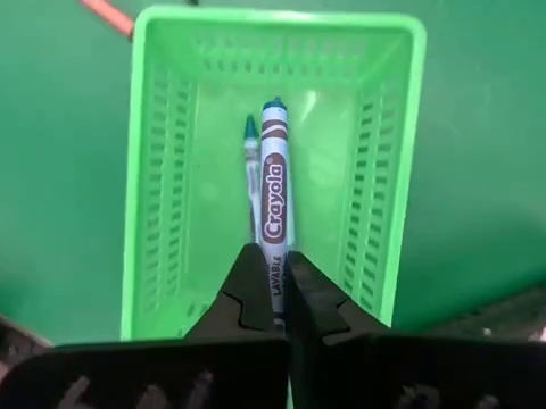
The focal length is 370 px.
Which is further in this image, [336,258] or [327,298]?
[336,258]

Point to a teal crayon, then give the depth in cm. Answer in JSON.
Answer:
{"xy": [273, 210], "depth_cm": 10.7}

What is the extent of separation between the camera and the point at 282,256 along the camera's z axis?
0.101 m

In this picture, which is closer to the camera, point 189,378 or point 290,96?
point 189,378

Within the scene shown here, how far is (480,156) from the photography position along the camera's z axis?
0.195 m

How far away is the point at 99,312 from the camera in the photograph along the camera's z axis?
211 mm

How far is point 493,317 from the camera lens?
189 mm

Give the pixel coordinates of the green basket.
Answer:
(390, 170)

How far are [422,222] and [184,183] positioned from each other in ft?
0.414

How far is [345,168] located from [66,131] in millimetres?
160

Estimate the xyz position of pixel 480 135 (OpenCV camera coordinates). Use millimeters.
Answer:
(103, -35, 195)

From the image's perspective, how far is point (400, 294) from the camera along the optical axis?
0.657ft

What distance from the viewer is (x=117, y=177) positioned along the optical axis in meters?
0.206

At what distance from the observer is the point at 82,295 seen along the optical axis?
0.693ft

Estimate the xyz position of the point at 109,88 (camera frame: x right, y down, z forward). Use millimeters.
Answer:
(-93, -67, 203)

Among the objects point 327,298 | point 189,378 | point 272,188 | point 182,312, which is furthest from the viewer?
point 182,312

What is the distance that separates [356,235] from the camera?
0.178 m

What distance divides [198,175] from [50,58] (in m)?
0.113

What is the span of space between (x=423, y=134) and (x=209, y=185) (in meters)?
0.114
